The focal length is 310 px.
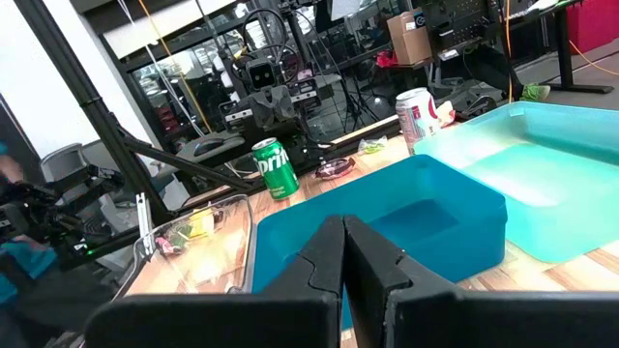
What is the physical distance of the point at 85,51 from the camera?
2.915 m

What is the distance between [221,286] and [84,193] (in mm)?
606

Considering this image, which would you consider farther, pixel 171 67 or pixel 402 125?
pixel 171 67

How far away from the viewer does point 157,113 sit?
368.5 centimetres

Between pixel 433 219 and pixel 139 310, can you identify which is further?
pixel 433 219

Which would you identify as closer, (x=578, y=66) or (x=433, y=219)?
(x=433, y=219)

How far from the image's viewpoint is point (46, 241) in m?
0.729

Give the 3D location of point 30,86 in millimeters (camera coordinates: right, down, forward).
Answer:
(-2045, -628, 2228)

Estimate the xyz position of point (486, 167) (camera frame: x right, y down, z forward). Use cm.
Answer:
(26.1, -1.0, 47.6)

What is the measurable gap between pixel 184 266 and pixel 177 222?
0.616ft

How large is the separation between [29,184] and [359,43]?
2.970 m

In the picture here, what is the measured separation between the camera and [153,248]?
2.222 feet

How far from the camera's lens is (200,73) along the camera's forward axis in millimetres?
3548

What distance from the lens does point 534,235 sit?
0.281 m

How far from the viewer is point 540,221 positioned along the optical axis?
267 millimetres

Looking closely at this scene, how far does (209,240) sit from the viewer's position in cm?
61.9

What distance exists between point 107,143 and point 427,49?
2.368 m

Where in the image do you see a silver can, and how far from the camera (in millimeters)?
(417, 114), 536 millimeters
